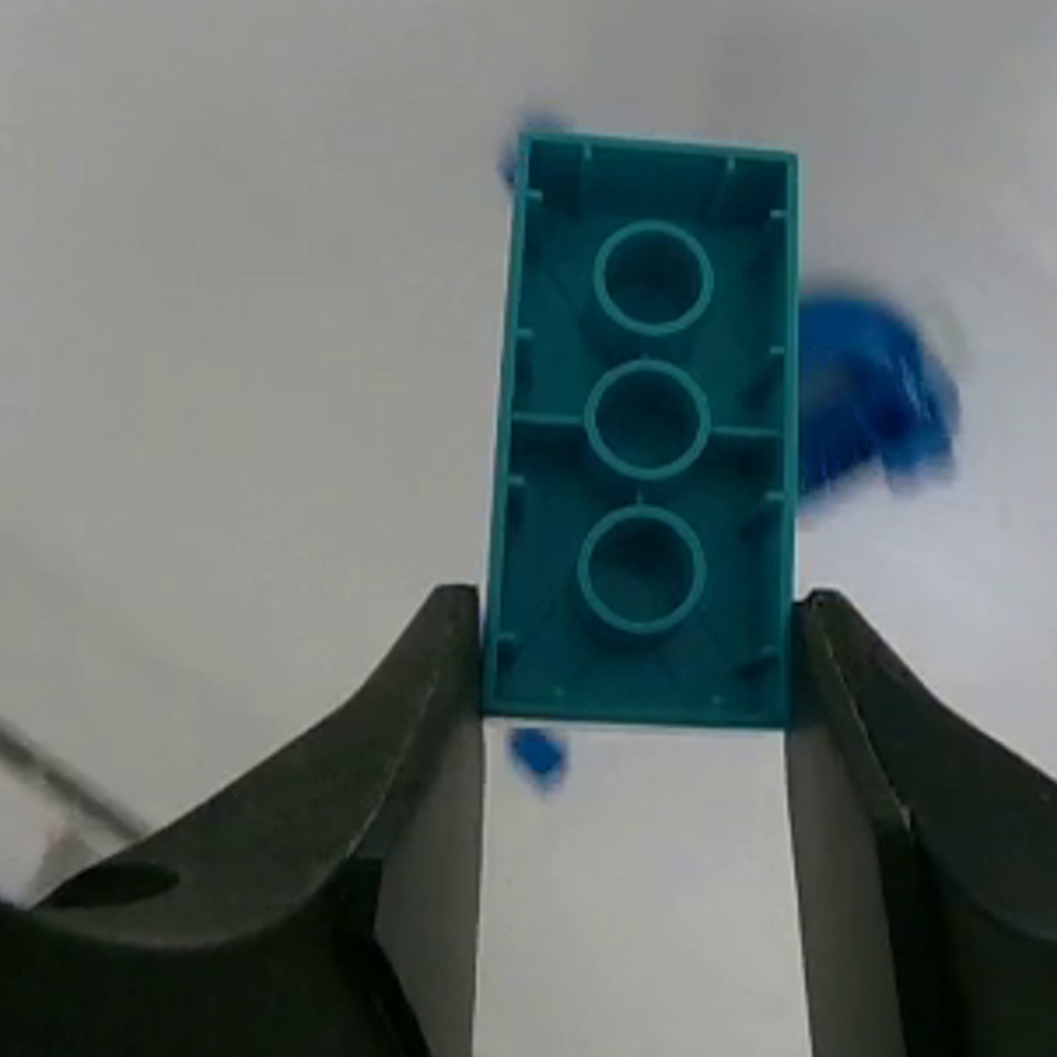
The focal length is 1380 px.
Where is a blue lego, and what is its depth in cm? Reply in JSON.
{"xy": [649, 449], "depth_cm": 15.0}
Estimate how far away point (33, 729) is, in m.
0.405
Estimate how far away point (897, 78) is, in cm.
27.9
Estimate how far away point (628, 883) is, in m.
0.379
